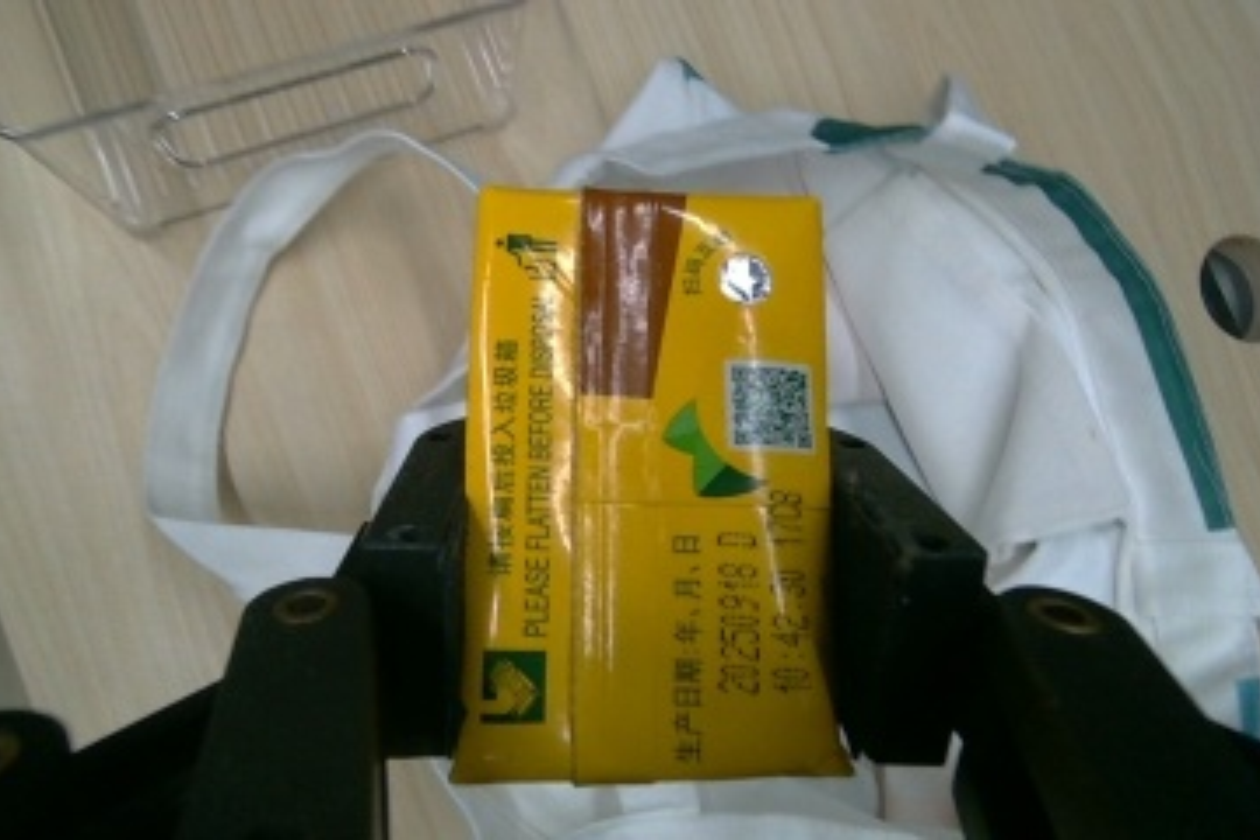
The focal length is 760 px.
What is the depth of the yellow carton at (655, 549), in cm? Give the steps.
True size ~ 6.3 cm
Endpoints: (650, 777), (665, 196)
Size in pixels = sqrt((665 - 650)**2 + (777 - 196)**2) = 581 px
Distance from the camera = focal length * true size / size in pixels = 760 * 6.3 / 581 = 8.2 cm
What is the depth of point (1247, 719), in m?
0.230
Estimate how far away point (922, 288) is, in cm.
27.2
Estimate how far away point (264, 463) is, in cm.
26.9
